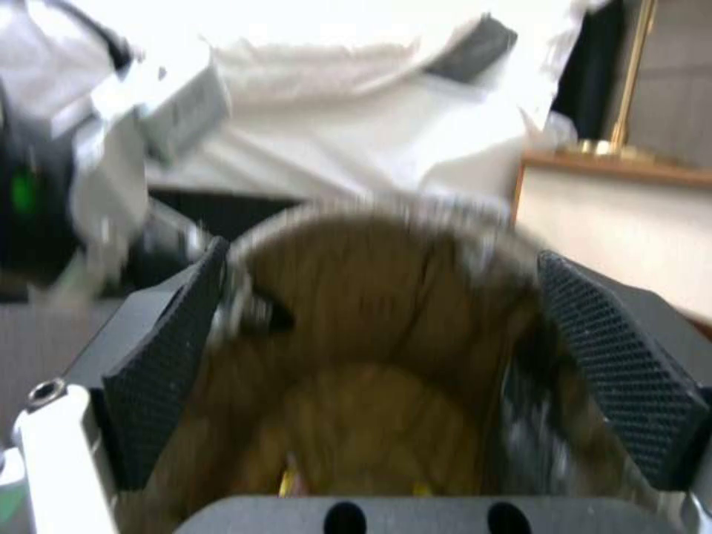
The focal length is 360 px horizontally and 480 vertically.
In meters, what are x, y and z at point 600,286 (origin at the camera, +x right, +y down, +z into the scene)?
(0.064, 0.004, 0.094)

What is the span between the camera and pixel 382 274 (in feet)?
0.808

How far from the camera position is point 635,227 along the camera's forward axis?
0.598 metres

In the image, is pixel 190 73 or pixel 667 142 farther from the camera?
pixel 667 142

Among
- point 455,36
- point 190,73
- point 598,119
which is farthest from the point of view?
point 598,119

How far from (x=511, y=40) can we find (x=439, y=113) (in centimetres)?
32.6

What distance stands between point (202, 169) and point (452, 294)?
0.428 metres

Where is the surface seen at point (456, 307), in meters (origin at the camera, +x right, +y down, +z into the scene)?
(0.067, 0.020, 0.241)

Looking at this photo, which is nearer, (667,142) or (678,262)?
(678,262)

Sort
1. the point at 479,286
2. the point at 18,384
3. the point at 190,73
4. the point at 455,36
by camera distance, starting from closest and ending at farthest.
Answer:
the point at 190,73 → the point at 479,286 → the point at 18,384 → the point at 455,36

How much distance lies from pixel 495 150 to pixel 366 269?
24.76 inches

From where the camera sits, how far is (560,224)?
712mm

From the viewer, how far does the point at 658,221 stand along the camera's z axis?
0.570 m

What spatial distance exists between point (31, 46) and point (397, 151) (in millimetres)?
511

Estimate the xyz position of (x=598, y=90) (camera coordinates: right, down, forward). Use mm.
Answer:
(617, -339, 909)

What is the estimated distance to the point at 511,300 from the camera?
0.703ft

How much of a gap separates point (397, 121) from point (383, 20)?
12.9 cm

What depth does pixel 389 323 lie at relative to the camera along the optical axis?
268 mm

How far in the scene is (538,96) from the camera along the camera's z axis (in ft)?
2.744

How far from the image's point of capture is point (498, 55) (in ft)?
2.876

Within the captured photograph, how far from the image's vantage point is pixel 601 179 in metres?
0.642

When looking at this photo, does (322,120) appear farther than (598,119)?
No

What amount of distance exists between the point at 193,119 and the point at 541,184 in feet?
2.441
